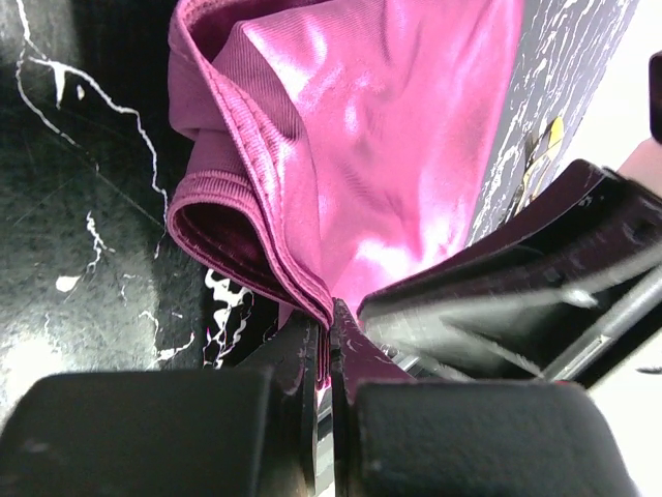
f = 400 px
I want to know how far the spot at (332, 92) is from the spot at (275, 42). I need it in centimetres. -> 3.9
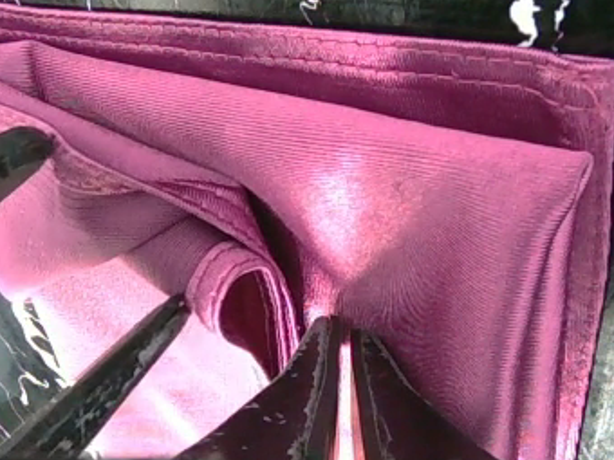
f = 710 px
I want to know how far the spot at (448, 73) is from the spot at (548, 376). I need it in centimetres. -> 5.2
